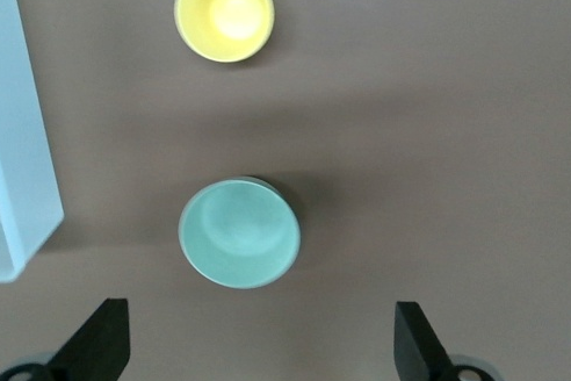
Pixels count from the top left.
Question: How big is the sideways gap from the hand to the bowl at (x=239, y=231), and which way?
(A) 4.6 centimetres to the right
(B) 4.6 centimetres to the left
Answer: B

Question: Along the direction of approach, how far does the bowl lie ahead of the tips?
(A) 72.0 centimetres
(B) 20.3 centimetres
(C) 47.2 centimetres
(D) 30.9 centimetres
Answer: D

